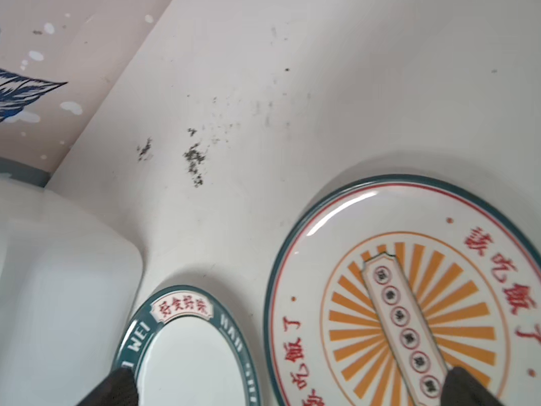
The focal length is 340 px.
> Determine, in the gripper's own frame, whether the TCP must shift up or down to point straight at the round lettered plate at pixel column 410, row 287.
down
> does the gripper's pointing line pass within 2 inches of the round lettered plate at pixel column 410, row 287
no
